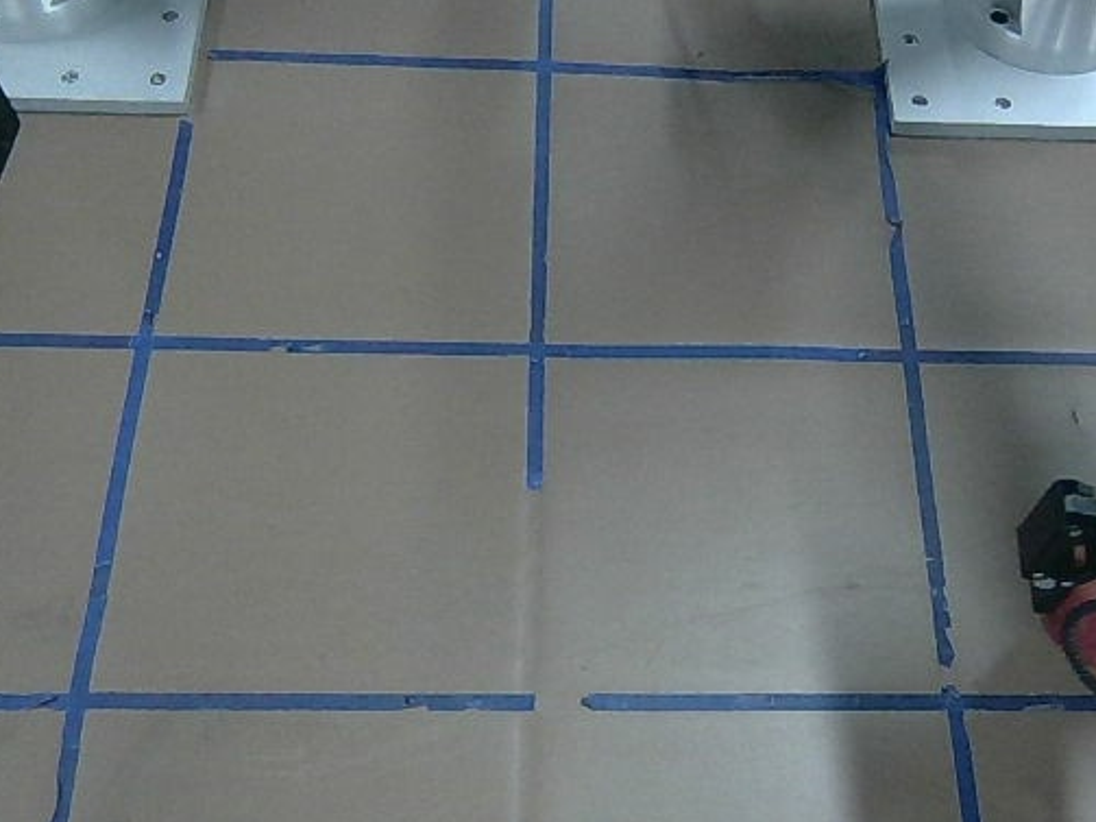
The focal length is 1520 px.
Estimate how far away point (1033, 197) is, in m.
1.052
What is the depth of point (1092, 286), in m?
1.019
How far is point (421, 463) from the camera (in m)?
0.930
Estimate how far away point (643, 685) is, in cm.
86.0
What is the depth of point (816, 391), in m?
0.963
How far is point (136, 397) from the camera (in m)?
0.940
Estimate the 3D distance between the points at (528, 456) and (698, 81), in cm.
33.3
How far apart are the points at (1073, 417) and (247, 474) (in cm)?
51.6
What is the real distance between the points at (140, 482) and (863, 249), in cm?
49.1
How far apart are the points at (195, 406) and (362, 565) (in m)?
0.157
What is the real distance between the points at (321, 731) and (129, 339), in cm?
29.9
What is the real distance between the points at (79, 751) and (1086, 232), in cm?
72.1
